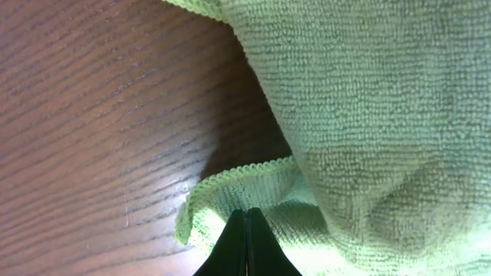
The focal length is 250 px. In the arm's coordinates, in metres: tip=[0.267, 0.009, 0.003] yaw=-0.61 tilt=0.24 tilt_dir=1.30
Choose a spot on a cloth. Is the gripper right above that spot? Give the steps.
Cloth: pixel (370, 66)
Going straight down, the gripper lands at: (246, 207)
Offset right in the picture ≈ 0.038 m
Offset up in the picture ≈ 0.059 m
Picture right, in the arm's axes = (cos(yaw), sin(yaw)) = (cos(-0.61), sin(-0.61)) = (0.820, -0.573)
Picture up, in the arm's axes = (-sin(yaw), cos(yaw)) = (0.573, 0.820)
Move = offset right · picture right + offset up · picture up = 0.038 · (0.820, -0.573) + 0.059 · (0.573, 0.820) = (0.065, 0.027) m
New position = tip + move = (0.267, 0.009) + (0.065, 0.027) = (0.332, 0.036) m
Length of the move = √(0.065² + 0.027²) = 0.070 m
Lined up (within 0.02 m)? 0.070 ≥ 0.02, so no
